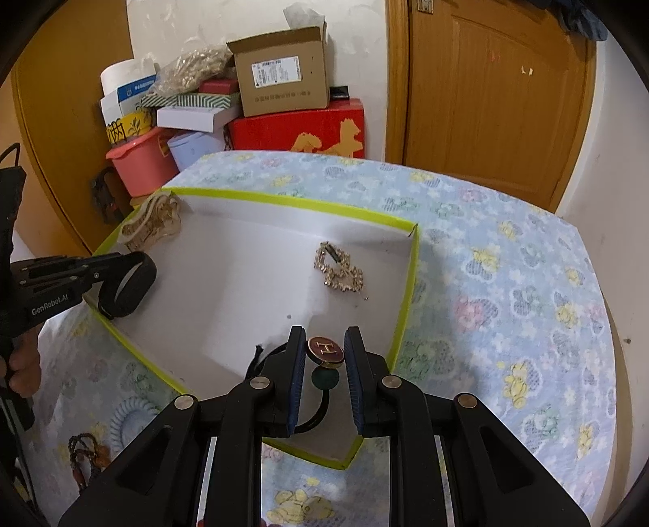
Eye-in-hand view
> camera to the point at (139, 139) longer than camera to the point at (127, 196)? Write 1 for yes and 0 for no.
0
> Where along the depth axis is the point at (325, 303), counting from the camera?
159 mm
> depth of the point at (194, 389)
124 mm
> depth of the point at (155, 176)
630 mm
